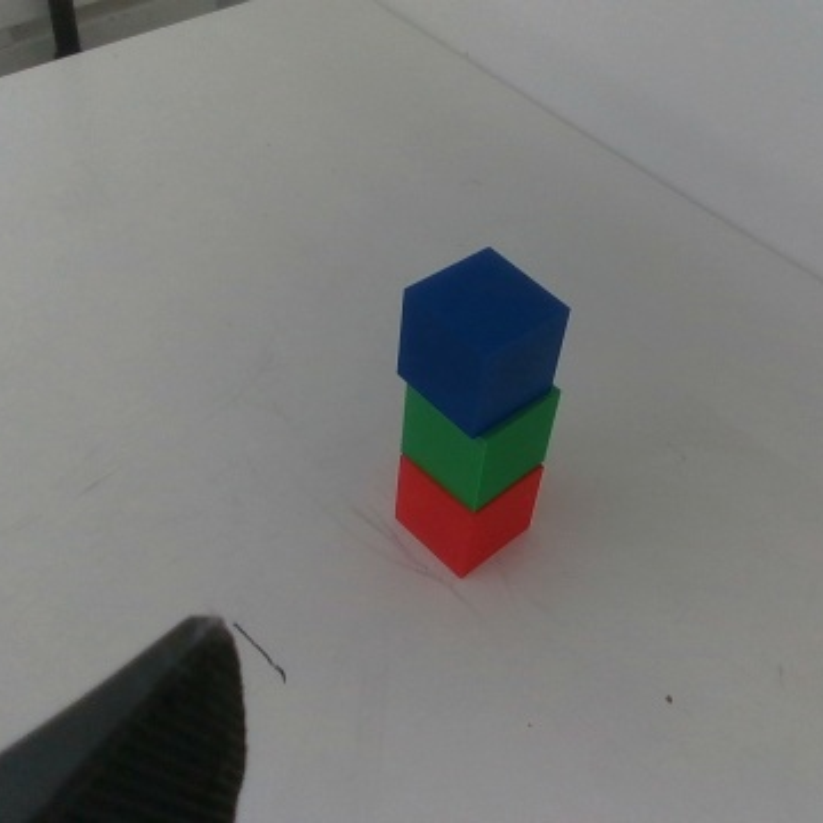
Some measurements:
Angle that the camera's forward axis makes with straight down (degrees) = 43
